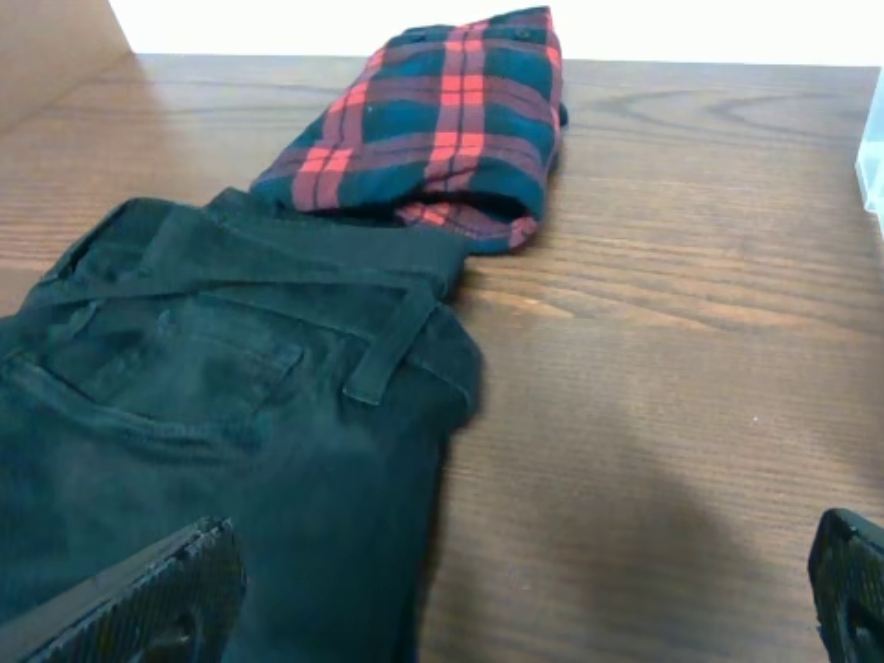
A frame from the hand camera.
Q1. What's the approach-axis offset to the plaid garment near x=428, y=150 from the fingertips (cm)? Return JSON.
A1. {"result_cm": 27.2}

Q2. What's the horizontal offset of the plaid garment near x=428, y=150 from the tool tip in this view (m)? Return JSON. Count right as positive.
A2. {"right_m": -0.046}

